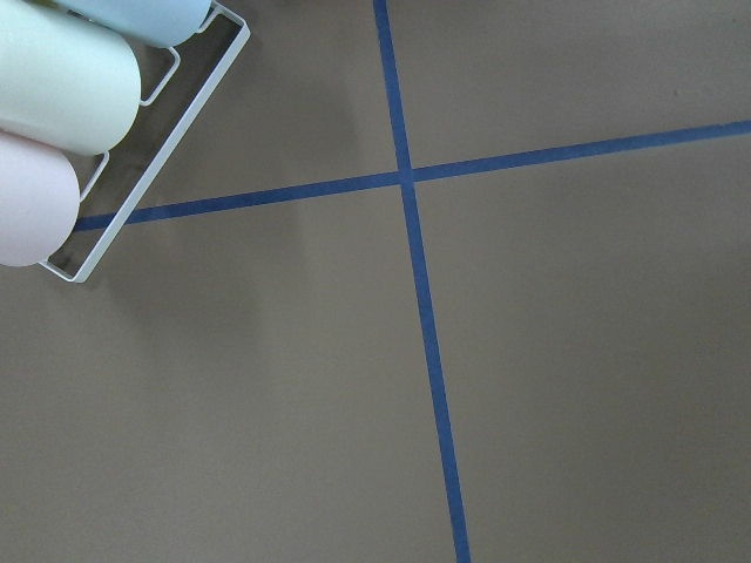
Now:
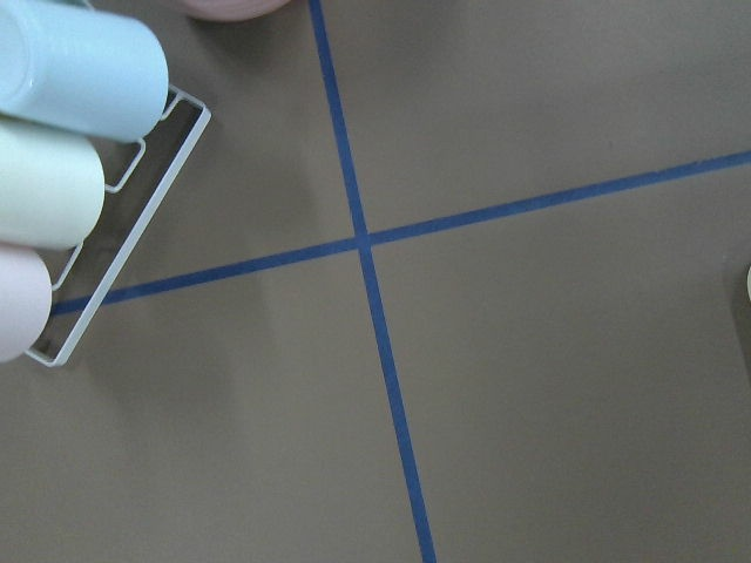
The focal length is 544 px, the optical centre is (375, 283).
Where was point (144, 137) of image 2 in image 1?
[178, 50]
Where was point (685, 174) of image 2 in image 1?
out of view
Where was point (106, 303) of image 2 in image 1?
[131, 221]
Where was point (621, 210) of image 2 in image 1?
[682, 163]
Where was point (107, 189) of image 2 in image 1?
[140, 99]
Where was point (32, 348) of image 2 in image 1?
[50, 262]
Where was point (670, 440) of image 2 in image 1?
[711, 406]
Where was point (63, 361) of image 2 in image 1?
[84, 279]
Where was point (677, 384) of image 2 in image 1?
[724, 349]
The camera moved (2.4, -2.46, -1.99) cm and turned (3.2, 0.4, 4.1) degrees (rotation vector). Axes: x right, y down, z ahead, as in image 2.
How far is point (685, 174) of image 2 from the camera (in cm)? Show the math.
Match in image 1: out of view, so can't triangulate
Depth ≈ 42.7 cm
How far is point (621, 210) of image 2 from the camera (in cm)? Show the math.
Match in image 1: (682, 163)
Lens distortion: small
Without the rotation = (682, 163) rotated by (-3.2, -0.4, -4.1) degrees = (665, 174)
Shift in x = 665 − 621 = 44 px
Pixels from centre = 665 − 375 = 290 px
Depth = (focal length × move right − pixels from centre × move ahead) ÷ shift = (544 × 2.4 − 290 × (-1.99)) ÷ 44 = (1305.6 − (-577.1)) ÷ 44 = 1882.7 ÷ 44 = 42.8 cm
